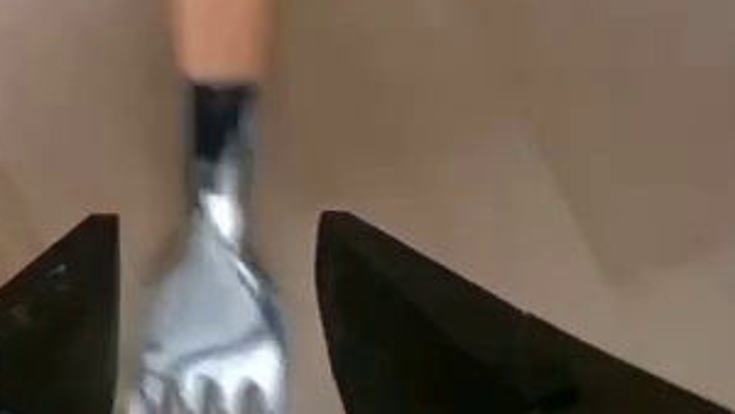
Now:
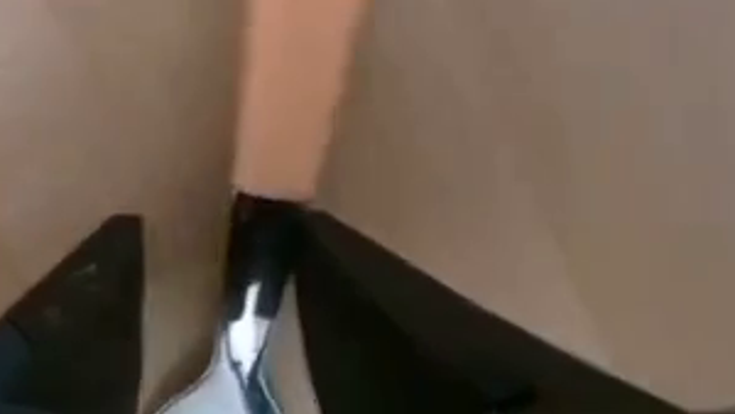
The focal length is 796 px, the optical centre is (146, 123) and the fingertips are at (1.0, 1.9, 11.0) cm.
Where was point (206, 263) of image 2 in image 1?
[177, 149]
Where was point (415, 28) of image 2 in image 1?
out of view
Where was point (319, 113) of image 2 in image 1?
[249, 7]
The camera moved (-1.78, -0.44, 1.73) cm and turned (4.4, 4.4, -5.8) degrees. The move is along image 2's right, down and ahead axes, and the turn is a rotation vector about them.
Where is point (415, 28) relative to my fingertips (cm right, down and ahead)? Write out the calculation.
Same point in image 1: out of view, so can't triangulate
Depth by eye ≈ 10.4 cm
Right of the camera = (x − centre x) × depth / focal length = (415 − 146) × 10.4 / 796 = 3.5 cm
Down from the camera = (y − centre y) × depth / focal length = (28 − 123) × 10.4 / 796 = -1.2 cm
Offset = (right, down, depth) − fingertips = (3.5, -1.2, 10.4) − (1.0, 1.9, 11.0) = (2.5, -3.1, -0.6) cm
Is that point where the fingertips would close? no
